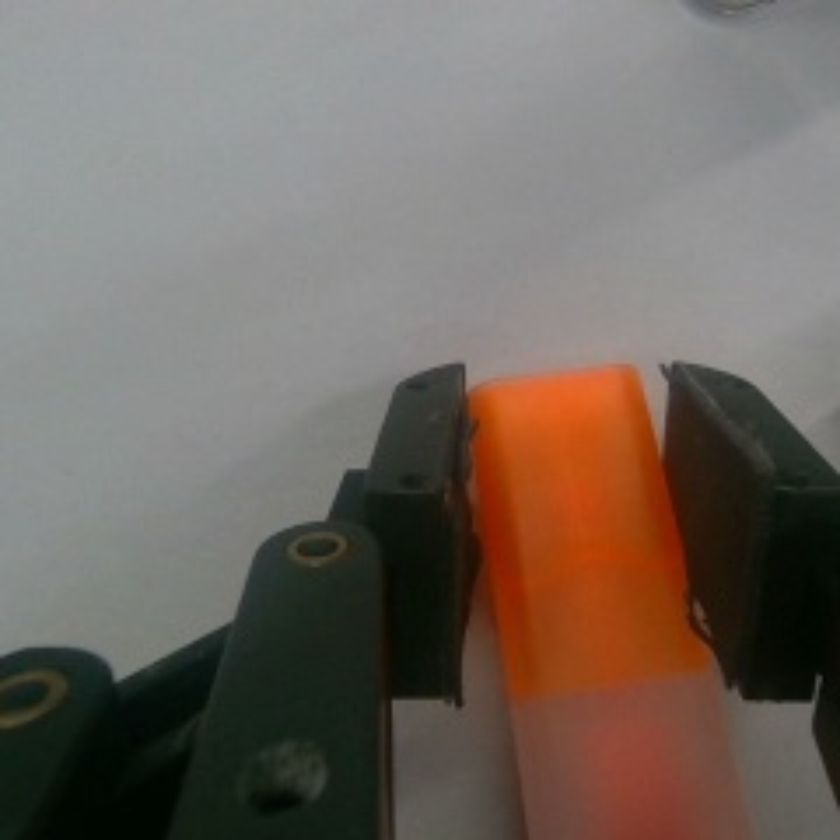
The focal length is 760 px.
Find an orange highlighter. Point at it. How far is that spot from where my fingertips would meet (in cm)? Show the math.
Where the fingertips would meet: pixel (557, 433), depth ≈ 11.2 cm
Orange highlighter: pixel (628, 764), depth ≈ 7.4 cm
Forward = object depth - fingertip depth = 7.4 - 11.2 = -3.8 cm
Right of the fingertips ≈ 0.4 cm
Down from the fingertips ≈ 3.2 cm
Distance = √(forward² + right² + down²) = √((-3.8)² + 0.4² + 3.2²) = 5.0 cm
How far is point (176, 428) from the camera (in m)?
0.114
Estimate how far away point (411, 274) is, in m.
0.124
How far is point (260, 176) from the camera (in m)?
0.132
